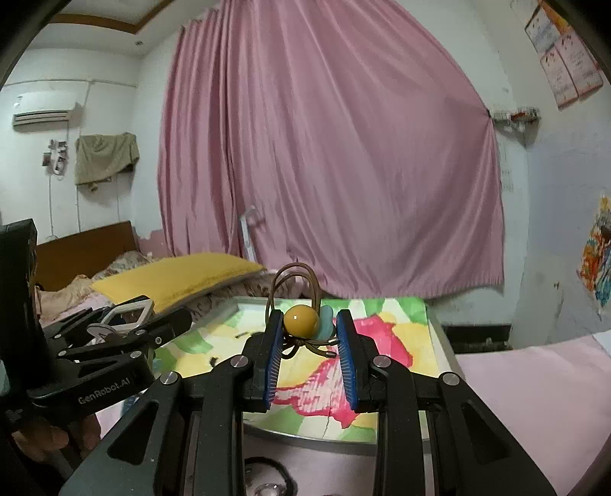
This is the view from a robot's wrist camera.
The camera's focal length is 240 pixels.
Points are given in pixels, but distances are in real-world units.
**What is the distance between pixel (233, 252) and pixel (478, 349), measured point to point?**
about 177 cm

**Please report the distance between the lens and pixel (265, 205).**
about 145 cm

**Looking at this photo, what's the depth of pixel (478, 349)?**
about 113 cm

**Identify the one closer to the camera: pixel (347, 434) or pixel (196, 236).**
pixel (347, 434)

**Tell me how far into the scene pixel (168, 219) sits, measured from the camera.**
about 177 cm

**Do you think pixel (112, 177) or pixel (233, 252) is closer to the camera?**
pixel (233, 252)

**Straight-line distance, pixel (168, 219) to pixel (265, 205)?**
about 99 cm

